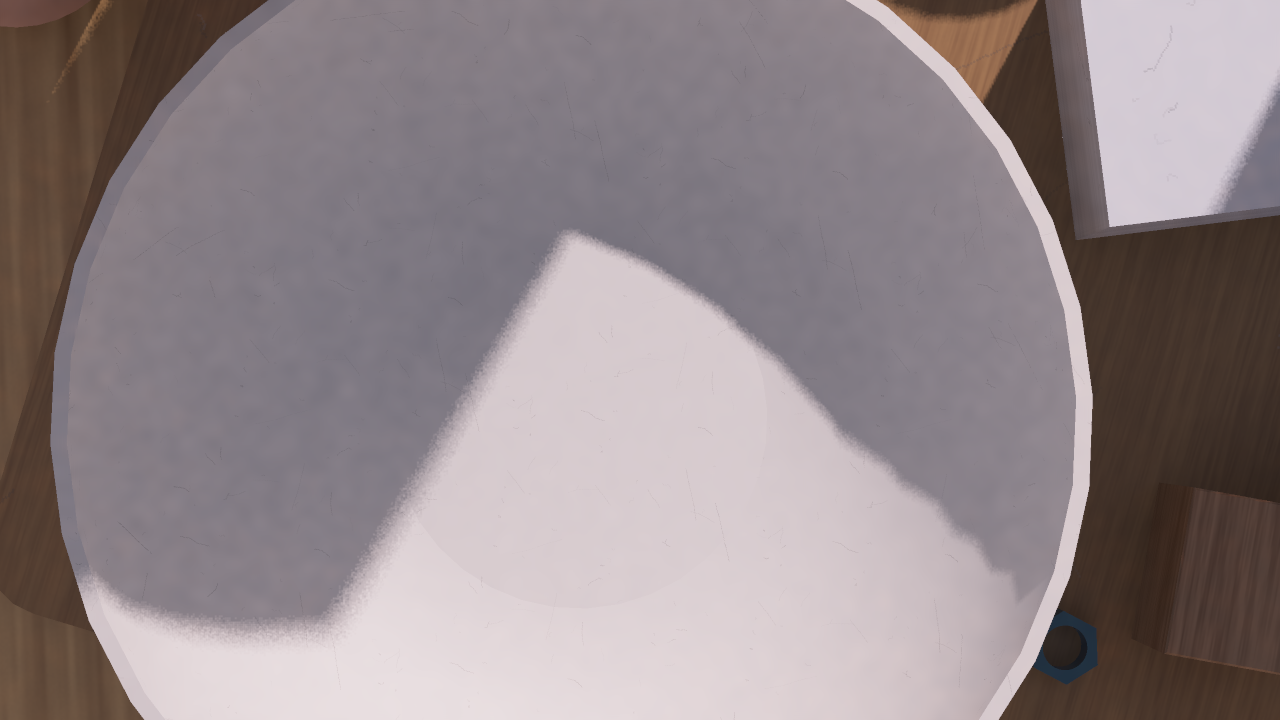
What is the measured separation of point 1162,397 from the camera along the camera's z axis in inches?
19.86

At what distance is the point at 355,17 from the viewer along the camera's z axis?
0.468m

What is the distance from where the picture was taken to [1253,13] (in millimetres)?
470

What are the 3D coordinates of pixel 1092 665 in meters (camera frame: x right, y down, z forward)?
(0.091, 0.061, 0.497)

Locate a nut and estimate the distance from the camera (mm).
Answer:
(1084, 656), 498 mm

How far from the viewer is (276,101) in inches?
18.66

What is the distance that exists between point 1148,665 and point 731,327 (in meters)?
0.109

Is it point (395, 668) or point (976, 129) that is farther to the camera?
point (395, 668)

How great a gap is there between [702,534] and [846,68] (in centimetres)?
9.8

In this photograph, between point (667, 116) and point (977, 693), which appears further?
point (667, 116)

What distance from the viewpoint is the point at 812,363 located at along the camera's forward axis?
1.638ft

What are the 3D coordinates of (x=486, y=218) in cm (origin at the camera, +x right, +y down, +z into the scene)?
(-3.1, -2.9, 50.0)

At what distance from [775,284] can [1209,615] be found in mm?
107

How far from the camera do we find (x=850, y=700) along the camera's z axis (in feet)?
1.578

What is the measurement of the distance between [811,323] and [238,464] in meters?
0.118

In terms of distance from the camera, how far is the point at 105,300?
1.508 ft

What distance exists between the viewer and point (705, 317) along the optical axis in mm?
501
